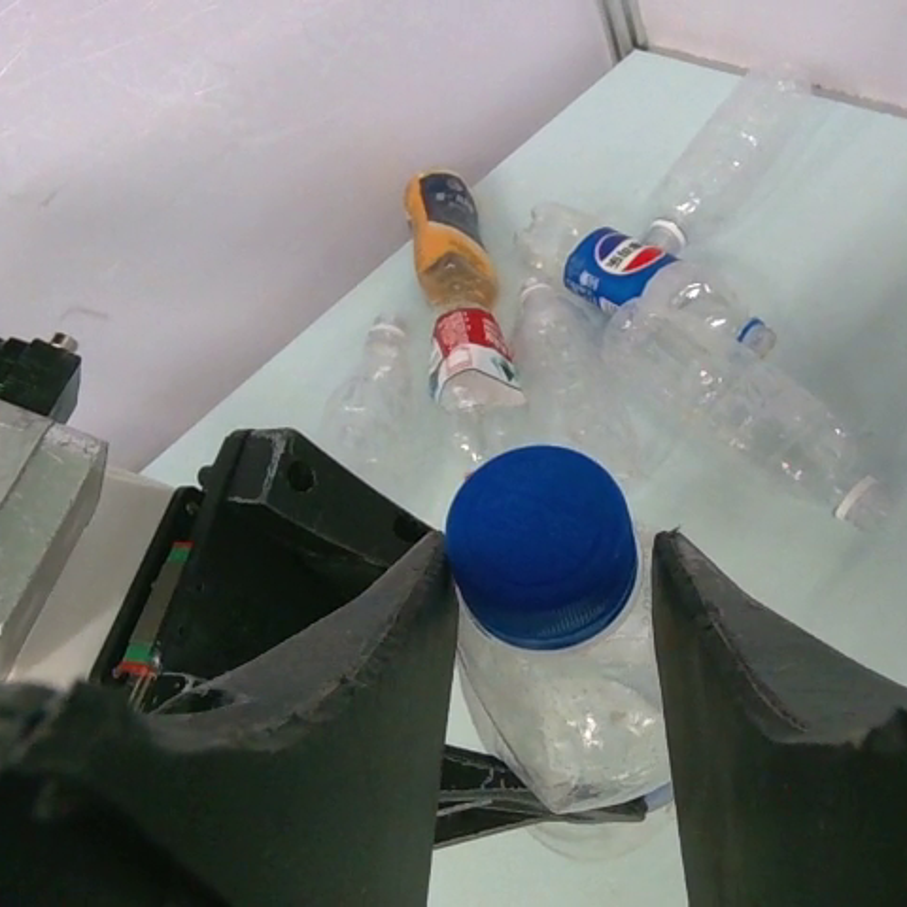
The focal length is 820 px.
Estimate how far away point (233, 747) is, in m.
0.055
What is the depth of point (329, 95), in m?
0.717
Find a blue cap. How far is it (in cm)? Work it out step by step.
Pixel: (541, 543)
Edges: (513, 450), (572, 645)
Size in the image = √((572 - 513)² + (645 - 450)²) = 204 px
Actual size ≈ 3.1 cm
Distance from the camera = focal length × actual size / size in the image = 820 × 3.1 / 204 = 12.5 cm
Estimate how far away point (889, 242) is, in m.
0.607
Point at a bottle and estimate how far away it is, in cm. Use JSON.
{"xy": [618, 273], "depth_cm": 60.0}
